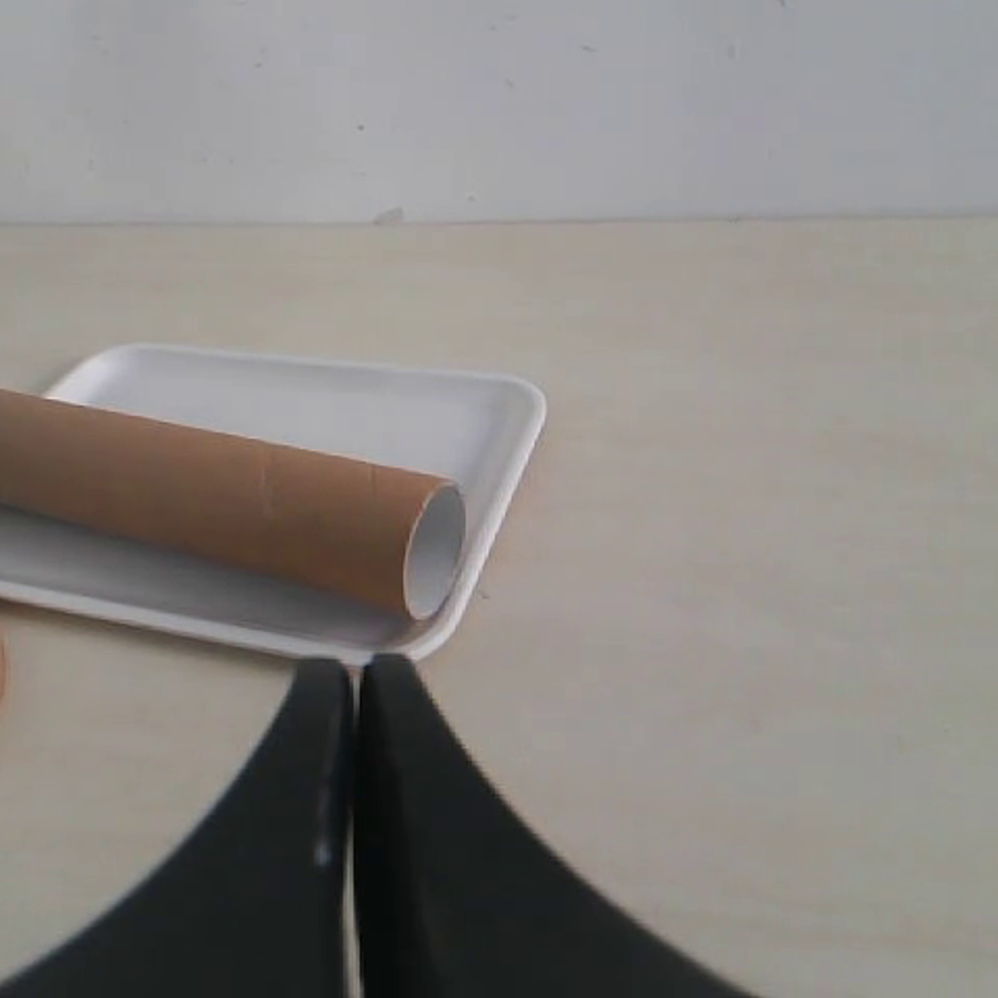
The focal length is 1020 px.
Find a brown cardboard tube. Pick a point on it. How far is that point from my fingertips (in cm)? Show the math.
Where the fingertips would meet: pixel (357, 728), depth ≈ 12.0 cm
Brown cardboard tube: pixel (354, 529), depth ≈ 35.7 cm
Ahead = object depth - fingertip depth = 35.7 - 12.0 = 23.7 cm
Right of the fingertips ≈ -0.2 cm
Down from the fingertips ≈ -0.6 cm
Total distance = √(ahead² + right² + down²) = √(23.7² + (-0.2)² + (-0.6)²) = 23.7 cm
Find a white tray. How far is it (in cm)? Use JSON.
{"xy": [456, 425], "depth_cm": 49.3}
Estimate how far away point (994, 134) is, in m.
0.571
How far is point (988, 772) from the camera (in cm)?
30.6
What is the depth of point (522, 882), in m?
0.073
